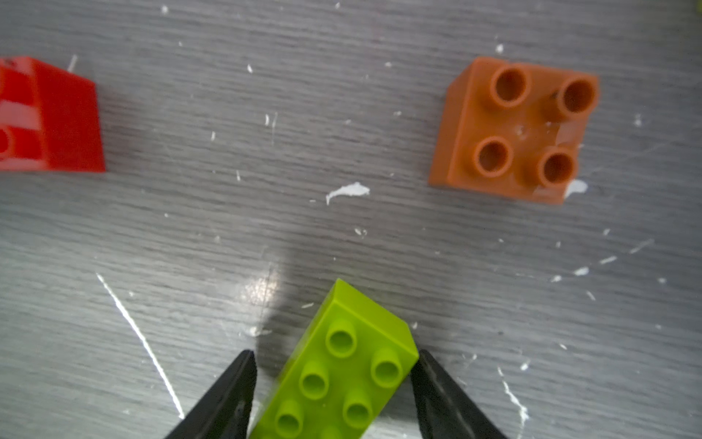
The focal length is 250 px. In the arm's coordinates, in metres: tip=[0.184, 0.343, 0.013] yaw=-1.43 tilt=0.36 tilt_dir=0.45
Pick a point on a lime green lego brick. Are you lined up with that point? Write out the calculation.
Lime green lego brick: pixel (354, 357)
Where the gripper would land: (339, 361)
Error right in the picture ≈ 0.007 m
Error up in the picture ≈ 0.012 m
Picture right, in the arm's axes = (cos(yaw), sin(yaw)) = (cos(-1.43), sin(-1.43)) = (0.140, -0.990)
Picture up, in the arm's axes = (-sin(yaw), cos(yaw)) = (0.990, 0.140)
Move = error right × picture right + error up × picture up = 0.007 × (0.140, -0.990) + 0.012 × (0.990, 0.140) = (0.013, -0.005) m
New position = tip + move = (0.184, 0.343) + (0.013, -0.005) = (0.197, 0.338) m
Distance to move = √(0.013² + (-0.005)²) = 0.014 m
Lined up (within 0.02 m)? 0.014 < 0.02, so yes
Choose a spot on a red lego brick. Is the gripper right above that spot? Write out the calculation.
Red lego brick: pixel (49, 122)
Where the gripper would land: (339, 361)
Error right in the picture ≈ -0.090 m
Error up in the picture ≈ 0.080 m
Picture right, in the arm's axes = (cos(yaw), sin(yaw)) = (cos(-1.43), sin(-1.43)) = (0.140, -0.990)
Picture up, in the arm's axes = (-sin(yaw), cos(yaw)) = (0.990, 0.140)
Move = error right × picture right + error up × picture up = -0.090 × (0.140, -0.990) + 0.080 × (0.990, 0.140) = (0.067, 0.100) m
New position = tip + move = (0.184, 0.343) + (0.067, 0.100) = (0.251, 0.443) m
Distance to move = √(0.067² + 0.100²) = 0.120 m
Lined up (within 0.02 m)? 0.120 ≥ 0.02, so no
